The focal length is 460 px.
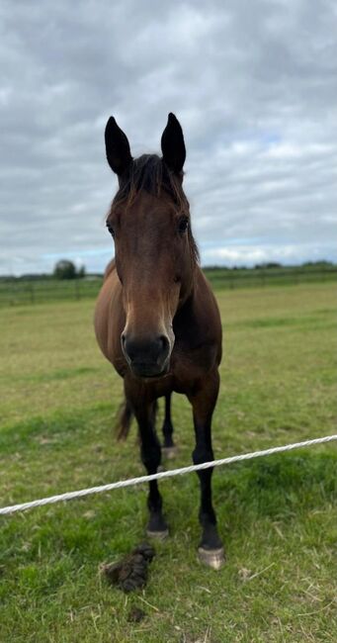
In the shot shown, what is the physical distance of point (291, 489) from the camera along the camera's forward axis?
3625 millimetres

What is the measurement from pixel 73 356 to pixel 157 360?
9.70 metres

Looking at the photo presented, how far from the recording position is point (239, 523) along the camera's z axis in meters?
3.32

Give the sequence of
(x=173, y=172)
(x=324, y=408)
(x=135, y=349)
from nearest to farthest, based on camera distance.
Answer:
(x=135, y=349) < (x=173, y=172) < (x=324, y=408)

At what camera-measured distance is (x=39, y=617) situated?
2.54m

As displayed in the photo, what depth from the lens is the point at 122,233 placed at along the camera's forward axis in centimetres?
233

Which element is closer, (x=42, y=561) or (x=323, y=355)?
(x=42, y=561)

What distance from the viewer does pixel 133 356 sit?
200cm

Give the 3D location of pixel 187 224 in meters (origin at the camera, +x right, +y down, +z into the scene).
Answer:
(0.10, -0.52, 2.47)

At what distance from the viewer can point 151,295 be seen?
212 cm

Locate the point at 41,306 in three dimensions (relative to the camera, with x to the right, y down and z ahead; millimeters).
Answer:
(-8393, -1009, 30484)

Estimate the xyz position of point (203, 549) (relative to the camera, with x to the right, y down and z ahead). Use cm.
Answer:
(22, 147, 299)

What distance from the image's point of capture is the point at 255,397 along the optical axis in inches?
265

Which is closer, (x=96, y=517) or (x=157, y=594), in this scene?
(x=157, y=594)

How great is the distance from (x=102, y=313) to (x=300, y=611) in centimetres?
321

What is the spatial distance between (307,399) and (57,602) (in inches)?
181

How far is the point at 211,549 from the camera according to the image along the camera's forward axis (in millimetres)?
2967

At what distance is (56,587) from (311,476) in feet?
6.87

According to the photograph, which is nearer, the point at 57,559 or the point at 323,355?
the point at 57,559

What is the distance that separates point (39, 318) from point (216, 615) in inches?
865

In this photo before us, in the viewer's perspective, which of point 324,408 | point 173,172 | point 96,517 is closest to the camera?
point 173,172

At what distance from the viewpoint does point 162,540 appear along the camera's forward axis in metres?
3.21

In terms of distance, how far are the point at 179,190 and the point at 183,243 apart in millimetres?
286
